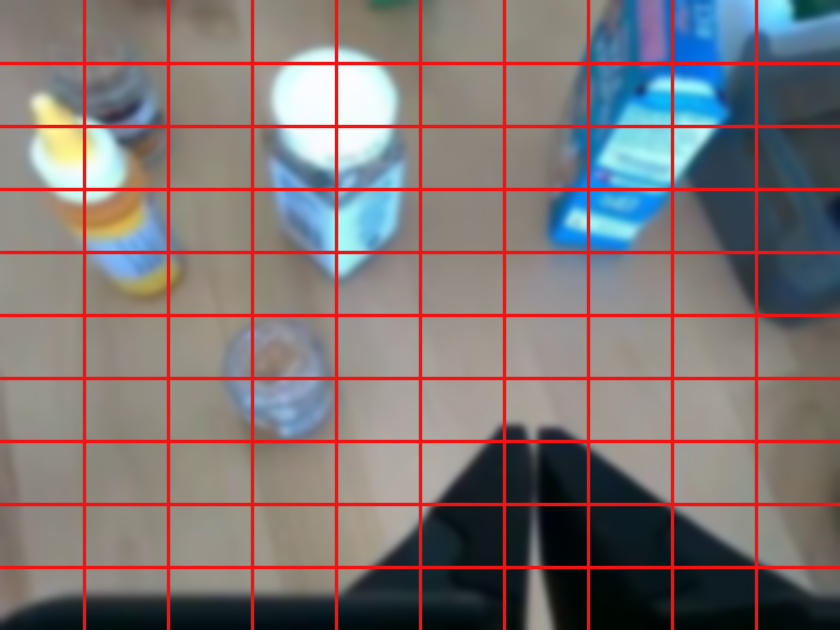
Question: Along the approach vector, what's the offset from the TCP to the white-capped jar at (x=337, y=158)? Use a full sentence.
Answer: Ignoring sideways offset, the white-capped jar at (x=337, y=158) is ahead of the fingertips along the tool axis by 6.1 inches.

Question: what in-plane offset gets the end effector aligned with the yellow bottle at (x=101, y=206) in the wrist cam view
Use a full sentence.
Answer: Pointing the fingers straight at the yellow bottle at (x=101, y=206) calls for a shift of 5.8 inches left and 0.6 inches up.

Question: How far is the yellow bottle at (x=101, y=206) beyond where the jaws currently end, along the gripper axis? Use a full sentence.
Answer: Only counting the approach direction, the yellow bottle at (x=101, y=206) is forward of the fingertip plane by 6.0 inches.

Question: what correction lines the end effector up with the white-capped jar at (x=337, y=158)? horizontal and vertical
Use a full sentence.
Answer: Lining up the fingers on the white-capped jar at (x=337, y=158) means moving them 2.4 inches left and 1.2 inches up.

